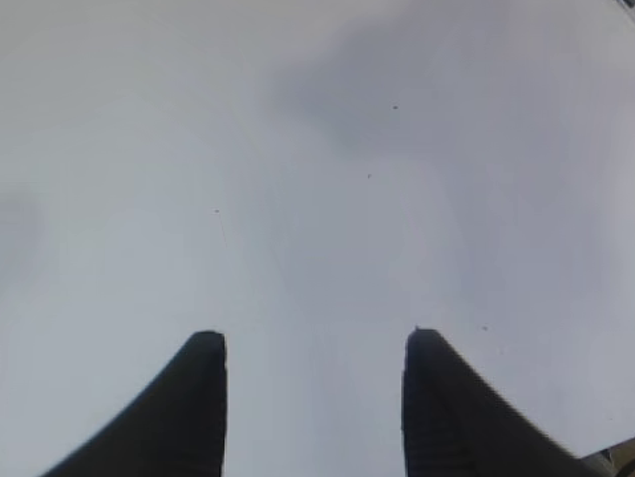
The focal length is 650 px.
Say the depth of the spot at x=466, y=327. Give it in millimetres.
Estimated at 348 mm.

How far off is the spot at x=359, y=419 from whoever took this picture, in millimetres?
Looks like 336 mm.

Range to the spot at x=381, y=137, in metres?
0.347 m or so.

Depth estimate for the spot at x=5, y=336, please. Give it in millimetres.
312 mm from the camera.

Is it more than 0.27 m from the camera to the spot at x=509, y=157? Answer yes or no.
Yes

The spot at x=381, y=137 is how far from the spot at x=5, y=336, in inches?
It's about 8.3 in.

